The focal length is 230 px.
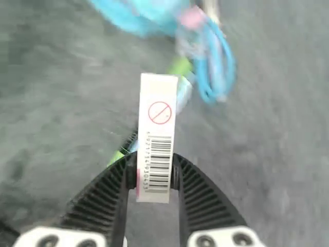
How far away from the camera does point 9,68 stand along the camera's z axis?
0.701 ft

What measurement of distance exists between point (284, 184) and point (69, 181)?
0.779 ft

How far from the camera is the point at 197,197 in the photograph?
9.7cm

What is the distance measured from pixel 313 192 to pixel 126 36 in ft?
0.93

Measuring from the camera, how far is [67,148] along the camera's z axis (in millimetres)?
225

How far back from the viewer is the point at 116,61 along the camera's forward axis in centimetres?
23.3

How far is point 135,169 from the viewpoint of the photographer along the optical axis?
4.73 inches

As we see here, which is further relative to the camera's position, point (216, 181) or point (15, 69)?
point (216, 181)

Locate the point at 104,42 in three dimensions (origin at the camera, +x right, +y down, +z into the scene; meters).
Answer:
(-0.064, -0.080, 0.230)

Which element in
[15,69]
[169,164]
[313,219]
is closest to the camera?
[169,164]

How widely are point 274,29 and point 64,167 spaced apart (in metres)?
0.27

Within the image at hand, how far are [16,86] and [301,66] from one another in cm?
30.8

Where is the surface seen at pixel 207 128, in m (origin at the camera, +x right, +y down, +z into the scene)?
(0.042, 0.005, 0.254)

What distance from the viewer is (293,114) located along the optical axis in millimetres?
276

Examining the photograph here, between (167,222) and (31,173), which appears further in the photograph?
(167,222)

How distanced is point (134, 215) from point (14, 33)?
209mm

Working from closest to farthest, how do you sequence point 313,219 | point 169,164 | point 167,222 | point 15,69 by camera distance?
1. point 169,164
2. point 15,69
3. point 167,222
4. point 313,219

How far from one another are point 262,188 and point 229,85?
0.12 meters

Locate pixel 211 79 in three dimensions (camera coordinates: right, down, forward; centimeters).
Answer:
(4.6, -4.8, 25.0)

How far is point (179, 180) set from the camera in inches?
4.43

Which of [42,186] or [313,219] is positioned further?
[313,219]

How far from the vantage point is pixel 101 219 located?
0.08 meters

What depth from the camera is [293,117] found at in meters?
0.28
